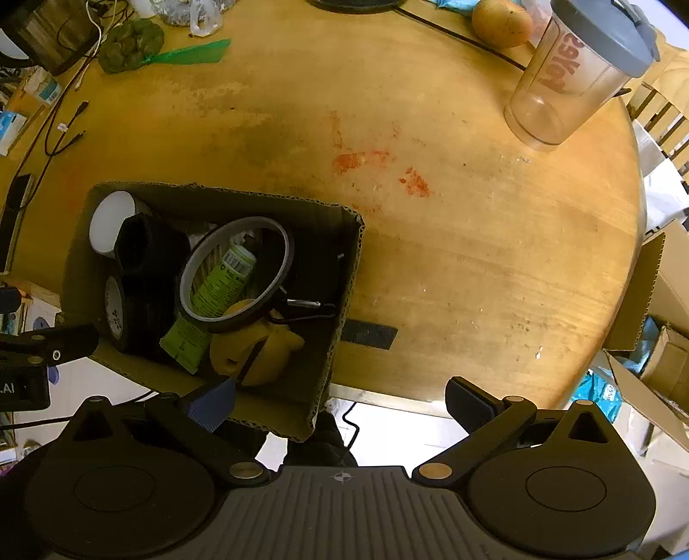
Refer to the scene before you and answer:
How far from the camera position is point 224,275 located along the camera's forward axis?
0.705 feet

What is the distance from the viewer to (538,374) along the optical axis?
0.775 ft

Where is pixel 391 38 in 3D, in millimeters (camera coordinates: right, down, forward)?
(57, -308, 279)

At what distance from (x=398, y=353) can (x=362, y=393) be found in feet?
0.135

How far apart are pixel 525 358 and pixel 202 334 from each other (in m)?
0.256

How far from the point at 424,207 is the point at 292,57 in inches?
9.11

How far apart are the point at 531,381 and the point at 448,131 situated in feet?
0.775

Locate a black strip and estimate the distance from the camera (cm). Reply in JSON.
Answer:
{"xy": [370, 334], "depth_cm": 24.3}

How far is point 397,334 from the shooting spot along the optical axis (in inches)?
9.56

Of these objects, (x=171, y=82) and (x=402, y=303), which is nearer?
(x=402, y=303)

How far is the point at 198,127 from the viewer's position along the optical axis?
274 mm

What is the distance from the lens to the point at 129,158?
10.89 inches

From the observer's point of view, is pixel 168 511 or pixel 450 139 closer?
pixel 168 511

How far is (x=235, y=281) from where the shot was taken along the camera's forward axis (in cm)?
21.6

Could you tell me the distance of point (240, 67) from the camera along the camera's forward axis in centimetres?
28.2

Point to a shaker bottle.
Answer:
(572, 73)

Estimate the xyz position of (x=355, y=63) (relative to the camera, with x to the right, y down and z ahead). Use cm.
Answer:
(1.4, -25.5, 27.4)

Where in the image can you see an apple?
(501, 17)

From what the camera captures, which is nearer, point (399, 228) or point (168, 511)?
point (168, 511)

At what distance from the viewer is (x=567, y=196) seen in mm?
251
